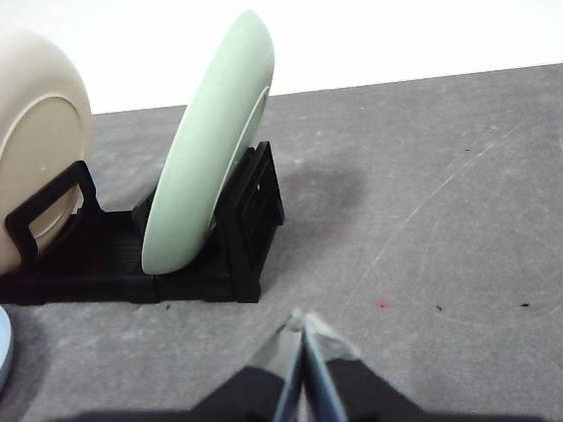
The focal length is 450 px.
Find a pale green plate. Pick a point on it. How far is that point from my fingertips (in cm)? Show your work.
Where the fingertips would meet: pixel (304, 324), depth ≈ 13.4 cm
Pale green plate: pixel (220, 122), depth ≈ 24.5 cm
Ahead = object depth − fingertip depth = 24.5 − 13.4 = 11.1 cm
Right of the fingertips ≈ -4.6 cm
Down from the fingertips ≈ -8.9 cm
Distance = √(ahead² + right² + down²) = √(11.1² + (-4.6)² + (-8.9)²) = 15.0 cm
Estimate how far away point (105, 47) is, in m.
0.758
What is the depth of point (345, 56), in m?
0.714
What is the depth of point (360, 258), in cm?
35.3
